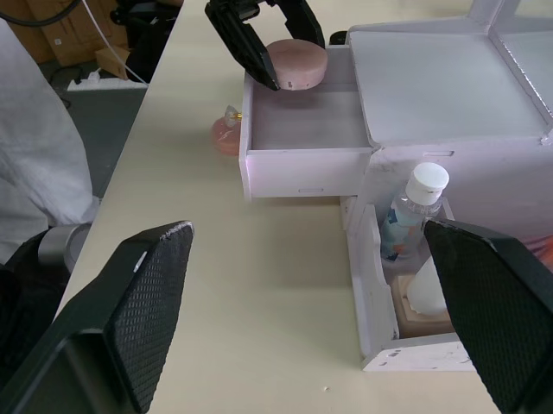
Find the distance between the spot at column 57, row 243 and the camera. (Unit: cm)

That's 40.4 cm.

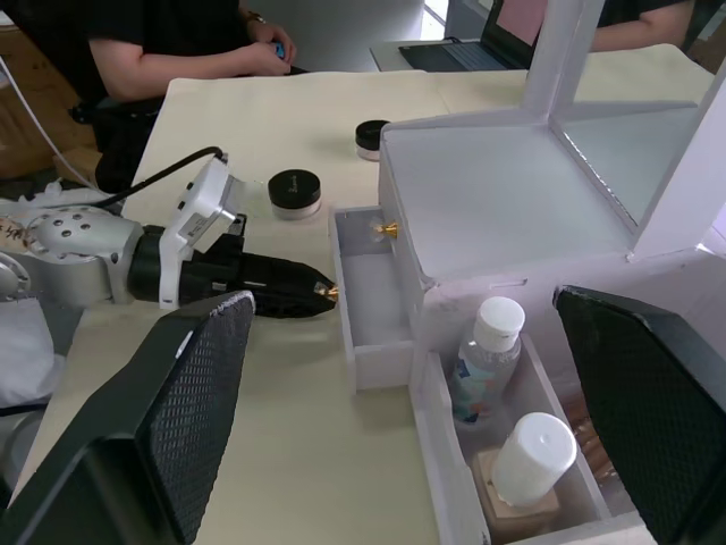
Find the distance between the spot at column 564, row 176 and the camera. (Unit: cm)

That's 29.5 cm.

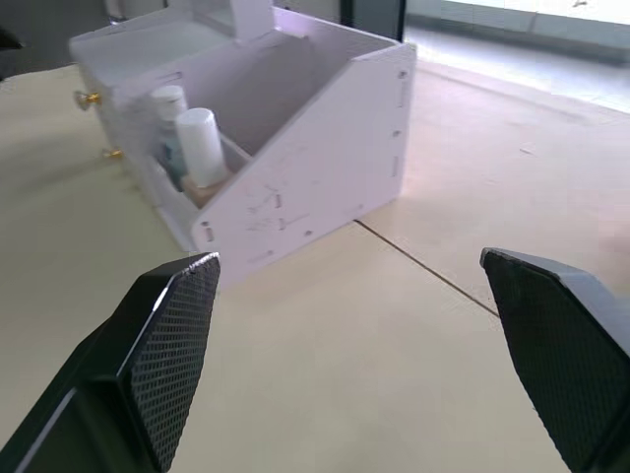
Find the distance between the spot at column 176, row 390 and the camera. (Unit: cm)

That's 7.1 cm.

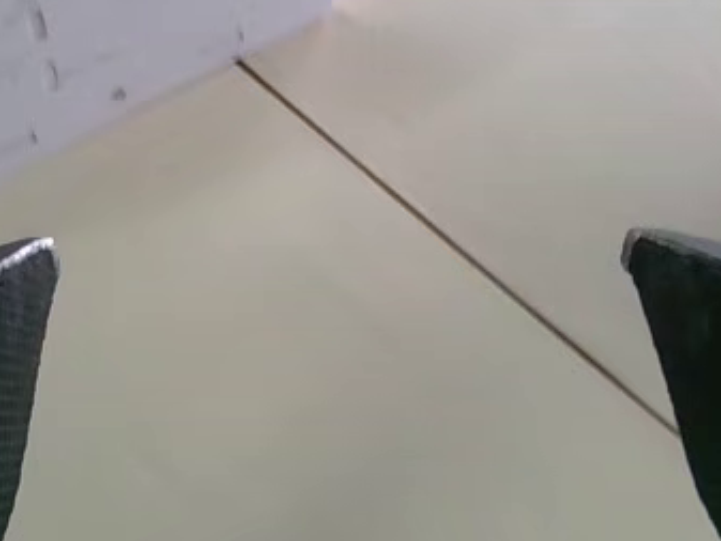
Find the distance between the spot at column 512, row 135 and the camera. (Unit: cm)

That's 31.6 cm.

